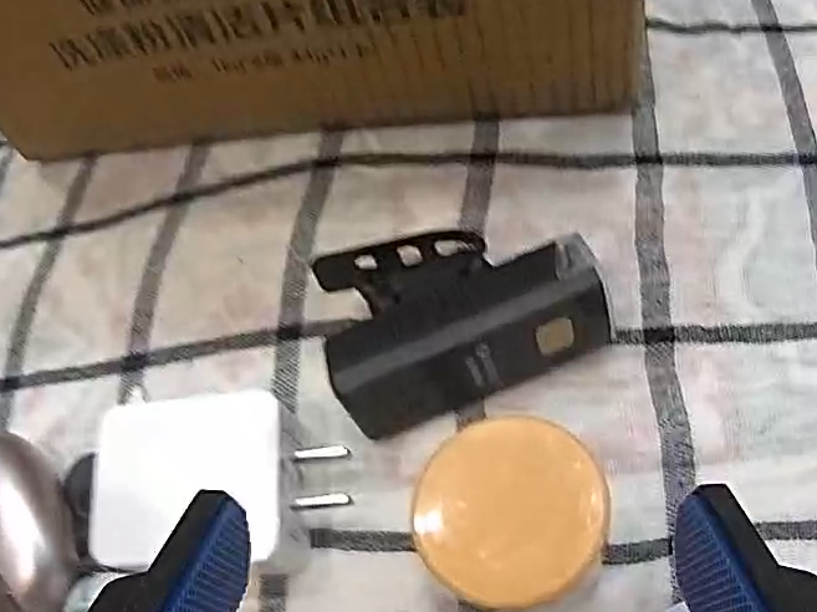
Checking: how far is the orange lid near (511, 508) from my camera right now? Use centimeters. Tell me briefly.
It's about 14.7 cm away.
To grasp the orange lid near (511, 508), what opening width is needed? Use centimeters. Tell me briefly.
3.9 cm, roughly.
